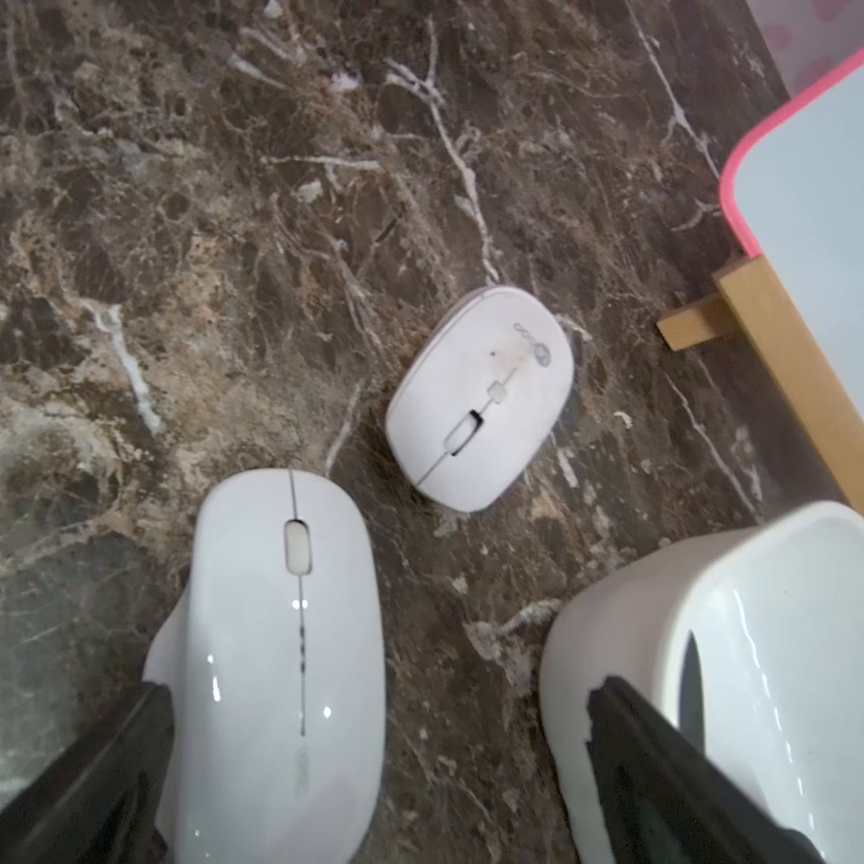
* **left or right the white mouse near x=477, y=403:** Right
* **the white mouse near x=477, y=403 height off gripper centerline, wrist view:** Up: 1.5 centimetres
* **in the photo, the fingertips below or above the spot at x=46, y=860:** Above
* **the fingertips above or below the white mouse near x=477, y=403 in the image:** Below
